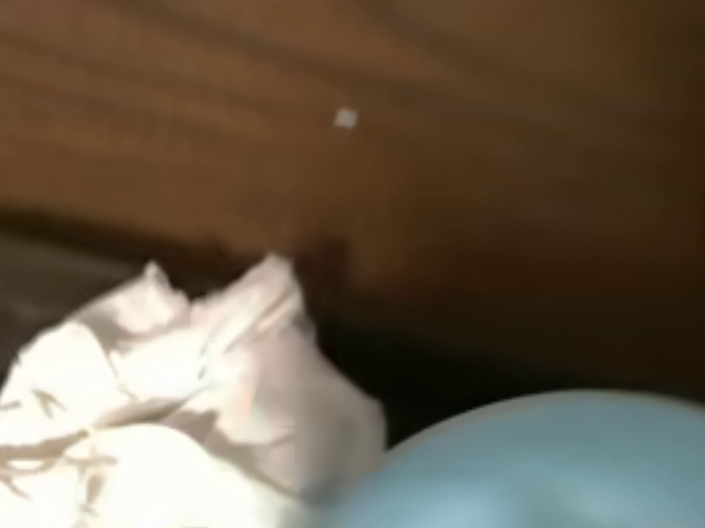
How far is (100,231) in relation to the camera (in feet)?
0.719

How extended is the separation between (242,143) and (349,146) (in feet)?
0.091

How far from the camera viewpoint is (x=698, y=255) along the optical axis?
8.30 inches

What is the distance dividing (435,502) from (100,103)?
144mm

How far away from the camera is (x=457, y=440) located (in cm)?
14.9

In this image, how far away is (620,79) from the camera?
0.745ft

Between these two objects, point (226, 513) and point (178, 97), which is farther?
point (178, 97)

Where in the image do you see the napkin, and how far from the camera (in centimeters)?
(81, 432), 16.9 centimeters

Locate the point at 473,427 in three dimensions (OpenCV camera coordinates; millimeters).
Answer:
(20, 28, 149)

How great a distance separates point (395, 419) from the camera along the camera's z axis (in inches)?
7.88

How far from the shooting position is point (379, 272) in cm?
21.2

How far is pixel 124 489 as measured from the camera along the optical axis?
16.5 cm

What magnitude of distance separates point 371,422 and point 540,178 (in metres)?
0.084

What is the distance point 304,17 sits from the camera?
0.237 m

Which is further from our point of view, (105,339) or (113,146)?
(113,146)

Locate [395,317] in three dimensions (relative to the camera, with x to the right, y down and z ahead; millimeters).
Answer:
(10, 13, 208)

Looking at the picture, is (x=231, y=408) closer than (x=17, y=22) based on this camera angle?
Yes

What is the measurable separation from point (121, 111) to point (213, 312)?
81 mm
